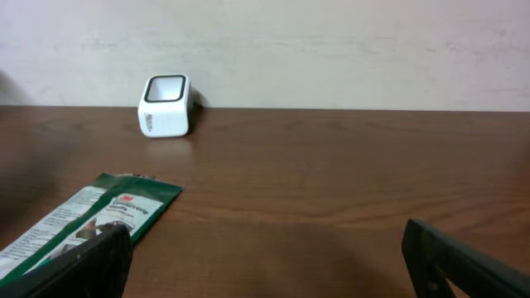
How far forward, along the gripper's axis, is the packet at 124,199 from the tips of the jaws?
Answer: Approximately 7.9 inches
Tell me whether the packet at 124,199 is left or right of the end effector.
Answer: Left
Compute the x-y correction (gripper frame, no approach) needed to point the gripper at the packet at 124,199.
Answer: 6.7 inches to the left; 4.9 inches down
